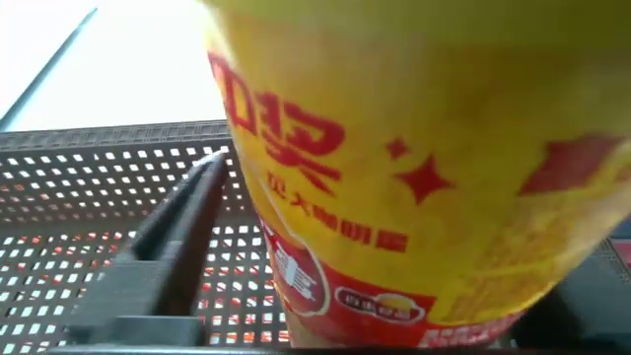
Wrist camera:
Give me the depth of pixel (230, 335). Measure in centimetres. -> It's 19.4 cm away.
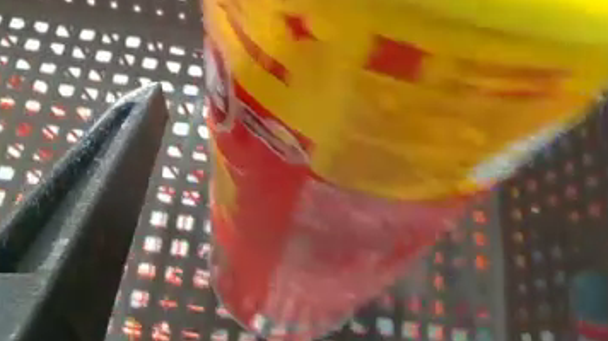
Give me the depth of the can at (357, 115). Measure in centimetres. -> It's 6.1 cm away.
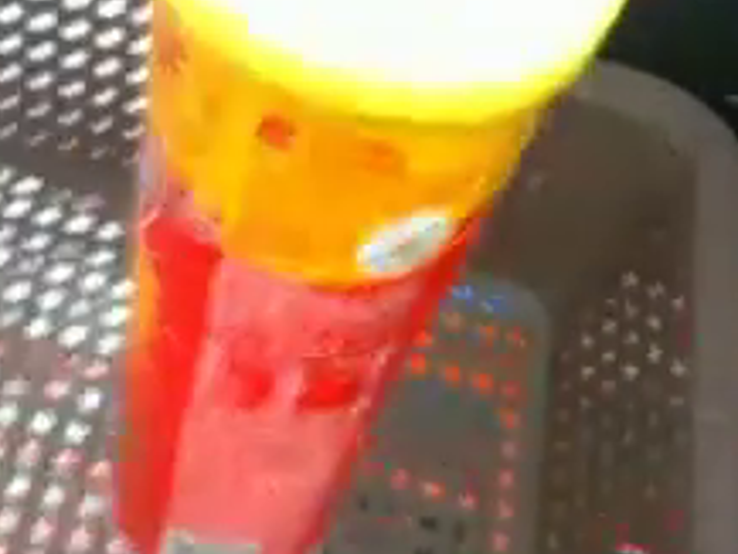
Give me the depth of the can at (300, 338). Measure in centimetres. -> It's 19.0 cm away.
